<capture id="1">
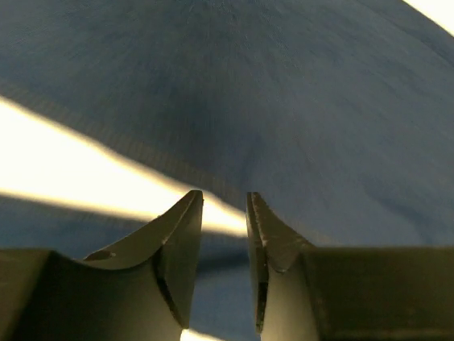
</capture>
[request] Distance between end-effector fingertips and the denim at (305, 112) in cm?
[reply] ~8.9 centimetres.
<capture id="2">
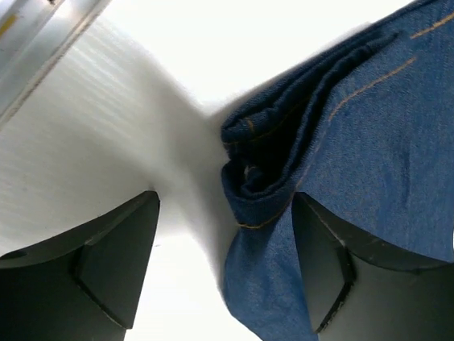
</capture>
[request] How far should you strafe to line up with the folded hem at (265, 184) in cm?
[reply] Right by 2.0 centimetres.
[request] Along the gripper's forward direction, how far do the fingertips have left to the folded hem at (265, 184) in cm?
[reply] ~0.7 centimetres.
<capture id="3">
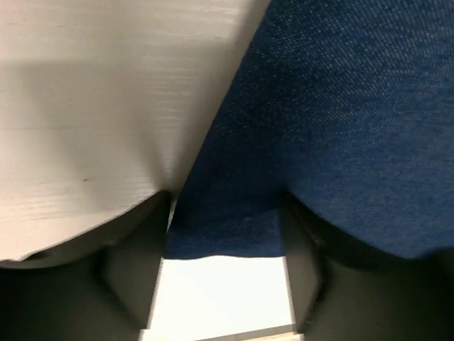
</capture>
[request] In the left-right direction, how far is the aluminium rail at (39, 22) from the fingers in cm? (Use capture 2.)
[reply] Left by 5.8 centimetres.
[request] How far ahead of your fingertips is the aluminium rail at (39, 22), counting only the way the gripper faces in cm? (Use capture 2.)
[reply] ~1.7 centimetres.
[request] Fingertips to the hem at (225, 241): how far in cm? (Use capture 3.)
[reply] ~2.9 centimetres.
